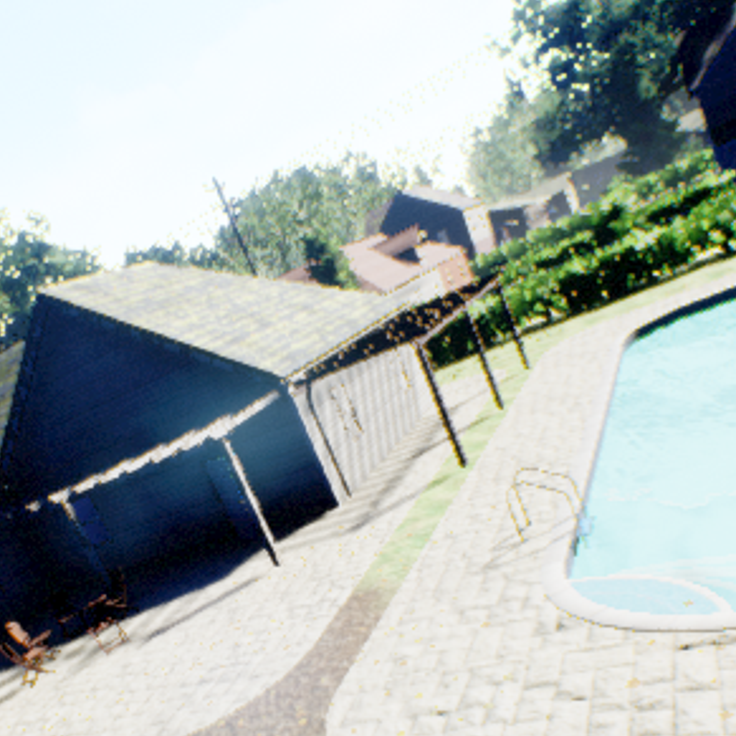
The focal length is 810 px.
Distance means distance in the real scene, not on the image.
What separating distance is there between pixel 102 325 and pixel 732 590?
600 inches

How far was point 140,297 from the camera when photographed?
21.9m

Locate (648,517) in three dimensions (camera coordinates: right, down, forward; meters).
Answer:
(6.00, 3.39, 18.49)

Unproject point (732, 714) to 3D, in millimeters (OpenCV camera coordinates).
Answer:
(3111, 3011, 7069)

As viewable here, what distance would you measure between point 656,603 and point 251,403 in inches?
471

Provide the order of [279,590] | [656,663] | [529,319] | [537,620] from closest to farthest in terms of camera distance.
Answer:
[656,663], [537,620], [279,590], [529,319]

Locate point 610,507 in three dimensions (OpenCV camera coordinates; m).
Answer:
(4.62, 2.81, 16.40)

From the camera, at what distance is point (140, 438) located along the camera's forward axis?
2095cm

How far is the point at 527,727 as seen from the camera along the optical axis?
309 inches

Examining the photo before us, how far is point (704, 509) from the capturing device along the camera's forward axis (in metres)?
17.8

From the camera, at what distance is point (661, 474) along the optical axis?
2135cm

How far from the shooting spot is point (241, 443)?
20.1 meters

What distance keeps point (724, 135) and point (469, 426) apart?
159 feet

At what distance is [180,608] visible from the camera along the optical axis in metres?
16.5

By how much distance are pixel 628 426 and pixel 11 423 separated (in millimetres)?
16456

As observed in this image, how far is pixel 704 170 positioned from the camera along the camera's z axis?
91.1 metres

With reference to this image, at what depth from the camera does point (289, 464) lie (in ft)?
64.9

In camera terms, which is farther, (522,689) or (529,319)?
(529,319)

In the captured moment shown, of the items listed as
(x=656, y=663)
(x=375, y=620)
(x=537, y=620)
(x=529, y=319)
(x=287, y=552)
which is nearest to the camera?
(x=656, y=663)

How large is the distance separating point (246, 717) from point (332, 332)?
45.9 ft

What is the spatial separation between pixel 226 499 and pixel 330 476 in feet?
9.40

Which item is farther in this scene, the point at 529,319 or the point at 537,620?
the point at 529,319
